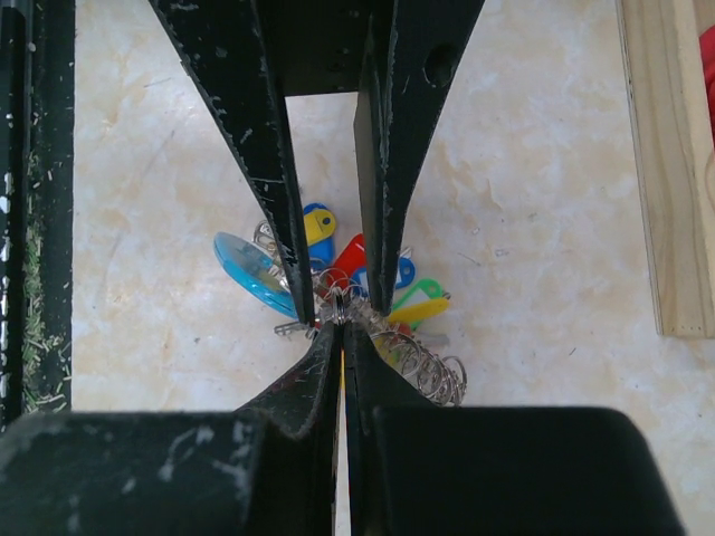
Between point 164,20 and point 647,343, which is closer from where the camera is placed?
point 164,20

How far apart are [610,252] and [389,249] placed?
0.279 metres

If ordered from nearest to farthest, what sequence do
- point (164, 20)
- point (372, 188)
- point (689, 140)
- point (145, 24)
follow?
point (164, 20)
point (372, 188)
point (689, 140)
point (145, 24)

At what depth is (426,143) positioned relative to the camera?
0.355 feet

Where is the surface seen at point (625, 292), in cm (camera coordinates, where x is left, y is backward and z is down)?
(-20.6, -33.5, 1.6)

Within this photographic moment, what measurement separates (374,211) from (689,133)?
290mm

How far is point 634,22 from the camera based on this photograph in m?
0.339

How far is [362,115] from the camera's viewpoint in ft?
0.456

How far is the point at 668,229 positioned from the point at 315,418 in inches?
13.59

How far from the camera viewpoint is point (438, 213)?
1.078 feet

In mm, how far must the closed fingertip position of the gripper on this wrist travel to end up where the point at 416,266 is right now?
182

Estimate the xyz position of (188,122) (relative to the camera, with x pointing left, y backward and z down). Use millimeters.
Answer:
(125, -321, -110)

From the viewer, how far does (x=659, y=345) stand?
333 mm

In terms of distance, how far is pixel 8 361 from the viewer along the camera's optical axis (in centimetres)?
29.7

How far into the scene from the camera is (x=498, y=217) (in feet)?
1.089

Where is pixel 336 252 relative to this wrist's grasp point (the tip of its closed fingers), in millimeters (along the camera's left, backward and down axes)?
(11, -171, -34)

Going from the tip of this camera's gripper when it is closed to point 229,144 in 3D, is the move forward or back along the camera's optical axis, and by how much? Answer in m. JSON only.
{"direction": "back", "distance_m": 0.044}

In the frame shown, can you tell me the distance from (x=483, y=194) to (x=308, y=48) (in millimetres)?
234

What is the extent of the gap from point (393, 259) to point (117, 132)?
0.279 metres

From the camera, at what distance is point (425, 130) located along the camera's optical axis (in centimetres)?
10.6

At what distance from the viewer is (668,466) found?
32.5 centimetres

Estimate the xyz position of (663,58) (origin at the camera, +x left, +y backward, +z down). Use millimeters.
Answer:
(-221, -313, -154)

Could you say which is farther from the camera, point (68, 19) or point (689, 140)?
point (68, 19)

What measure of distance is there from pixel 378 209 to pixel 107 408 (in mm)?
274

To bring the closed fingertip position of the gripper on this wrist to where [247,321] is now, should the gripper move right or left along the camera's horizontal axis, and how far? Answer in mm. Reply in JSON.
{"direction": "left", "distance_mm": 74}

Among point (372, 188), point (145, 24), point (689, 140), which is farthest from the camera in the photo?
point (145, 24)

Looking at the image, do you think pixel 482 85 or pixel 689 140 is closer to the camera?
pixel 689 140
